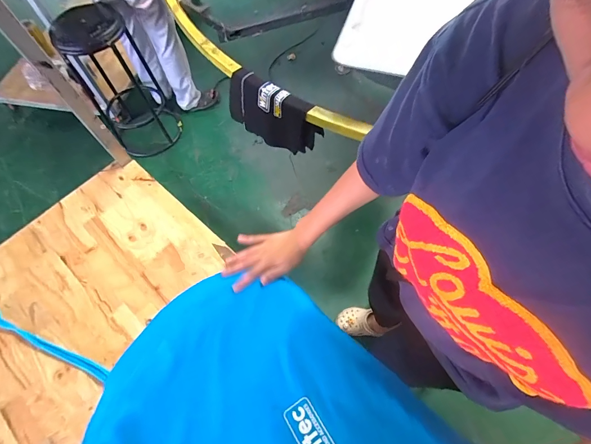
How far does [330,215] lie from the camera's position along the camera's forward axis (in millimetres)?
610

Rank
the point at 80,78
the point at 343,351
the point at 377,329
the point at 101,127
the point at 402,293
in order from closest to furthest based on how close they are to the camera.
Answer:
1. the point at 402,293
2. the point at 343,351
3. the point at 101,127
4. the point at 377,329
5. the point at 80,78

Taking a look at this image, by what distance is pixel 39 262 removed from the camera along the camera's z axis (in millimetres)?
701

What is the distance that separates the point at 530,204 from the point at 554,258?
4.0 centimetres

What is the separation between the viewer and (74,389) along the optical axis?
1.926 feet

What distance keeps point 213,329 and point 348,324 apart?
0.852 metres

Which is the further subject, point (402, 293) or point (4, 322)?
point (4, 322)

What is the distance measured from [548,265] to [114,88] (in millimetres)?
2108

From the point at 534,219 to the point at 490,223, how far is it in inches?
1.25

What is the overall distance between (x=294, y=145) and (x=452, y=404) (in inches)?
37.29

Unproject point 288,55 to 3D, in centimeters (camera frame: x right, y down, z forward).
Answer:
(-4.8, -113.2, 219.9)

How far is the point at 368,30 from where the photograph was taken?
102.0 centimetres

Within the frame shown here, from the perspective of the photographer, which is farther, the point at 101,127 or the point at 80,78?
the point at 80,78

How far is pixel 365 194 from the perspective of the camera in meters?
0.573

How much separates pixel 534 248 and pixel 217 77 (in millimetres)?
2265

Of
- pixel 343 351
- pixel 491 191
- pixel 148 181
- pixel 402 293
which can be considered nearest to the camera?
pixel 491 191

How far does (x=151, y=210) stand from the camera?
73.4 cm

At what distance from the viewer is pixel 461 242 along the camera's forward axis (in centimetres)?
28.4

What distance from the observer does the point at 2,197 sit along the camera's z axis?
175.0cm

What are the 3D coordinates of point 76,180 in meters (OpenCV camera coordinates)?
(-1.351, -0.259, 1.995)

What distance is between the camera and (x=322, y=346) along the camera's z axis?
592mm

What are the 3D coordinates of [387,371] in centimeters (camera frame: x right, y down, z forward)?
(16.8, 27.2, 58.8)
